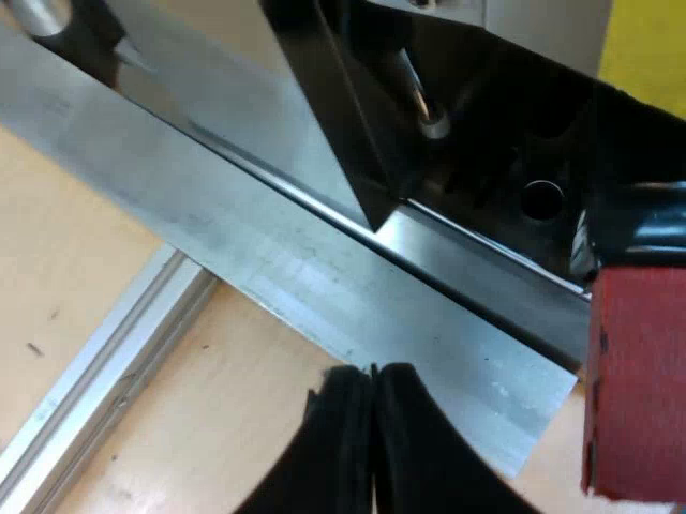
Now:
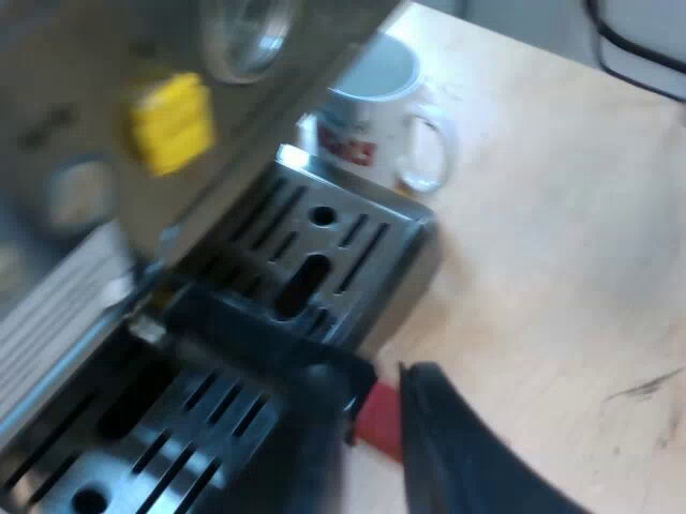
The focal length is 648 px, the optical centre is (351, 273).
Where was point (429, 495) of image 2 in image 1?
on the gripper
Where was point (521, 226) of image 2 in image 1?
out of view
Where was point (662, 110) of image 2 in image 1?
out of view
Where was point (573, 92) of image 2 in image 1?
out of view
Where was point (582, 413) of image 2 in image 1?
out of view
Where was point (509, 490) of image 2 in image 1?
on the gripper
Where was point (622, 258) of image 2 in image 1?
out of view
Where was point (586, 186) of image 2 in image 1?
out of view
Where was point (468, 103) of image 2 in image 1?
out of view
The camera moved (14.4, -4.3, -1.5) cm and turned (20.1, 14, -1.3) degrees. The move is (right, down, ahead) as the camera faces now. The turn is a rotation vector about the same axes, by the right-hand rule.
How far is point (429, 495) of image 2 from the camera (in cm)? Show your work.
Same point in image 1: it moves with the camera, so can't triangulate
Estimated depth ≈ 9.0 cm
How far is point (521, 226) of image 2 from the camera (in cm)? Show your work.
Same point in image 1: out of view, so can't triangulate
Estimated depth ≈ 50.5 cm
